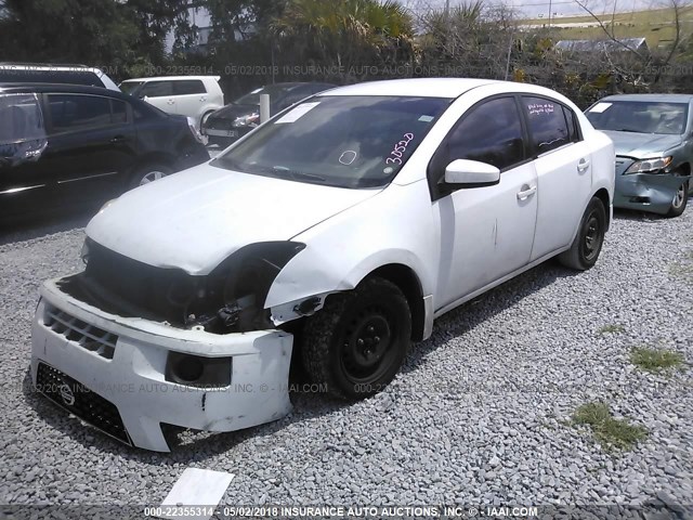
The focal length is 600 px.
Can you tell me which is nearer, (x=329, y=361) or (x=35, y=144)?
(x=329, y=361)

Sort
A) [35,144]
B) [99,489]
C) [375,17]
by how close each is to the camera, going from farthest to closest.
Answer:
[375,17] → [35,144] → [99,489]

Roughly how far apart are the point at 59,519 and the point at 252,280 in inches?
50.3

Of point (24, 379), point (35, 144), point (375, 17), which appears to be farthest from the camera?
point (375, 17)

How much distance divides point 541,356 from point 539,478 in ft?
4.01

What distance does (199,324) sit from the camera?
8.97ft

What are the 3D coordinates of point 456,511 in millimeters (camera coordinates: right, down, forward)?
(455, 1043, 2465)

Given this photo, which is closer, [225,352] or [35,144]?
[225,352]

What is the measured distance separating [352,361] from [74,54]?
1996 cm

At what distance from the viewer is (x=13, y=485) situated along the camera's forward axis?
2596 mm

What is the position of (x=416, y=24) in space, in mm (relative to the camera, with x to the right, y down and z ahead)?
(2125, -7167, 18109)

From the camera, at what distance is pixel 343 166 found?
3465 mm

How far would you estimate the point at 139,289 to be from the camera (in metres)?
2.89

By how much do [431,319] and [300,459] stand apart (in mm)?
1137

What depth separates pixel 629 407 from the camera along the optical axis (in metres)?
3.19

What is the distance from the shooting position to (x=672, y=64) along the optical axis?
50.2 feet

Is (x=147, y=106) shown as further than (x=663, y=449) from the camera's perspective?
Yes

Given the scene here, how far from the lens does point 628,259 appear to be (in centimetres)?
568

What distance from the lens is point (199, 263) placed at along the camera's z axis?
271 cm

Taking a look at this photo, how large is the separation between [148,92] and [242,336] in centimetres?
1305

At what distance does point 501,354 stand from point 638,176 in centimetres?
448

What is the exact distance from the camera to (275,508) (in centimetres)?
248

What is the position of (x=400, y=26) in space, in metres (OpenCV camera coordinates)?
(1.60, -6.96, 17.75)
